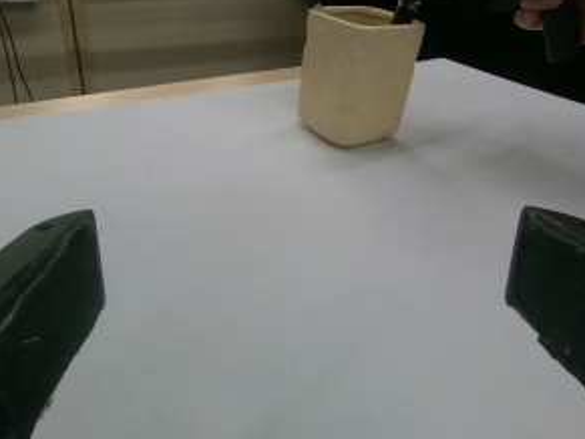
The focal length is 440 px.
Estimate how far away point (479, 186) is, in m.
0.362
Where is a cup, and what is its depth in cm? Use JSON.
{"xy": [360, 53], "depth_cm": 34.9}
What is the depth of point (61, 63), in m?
1.408
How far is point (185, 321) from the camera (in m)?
0.222
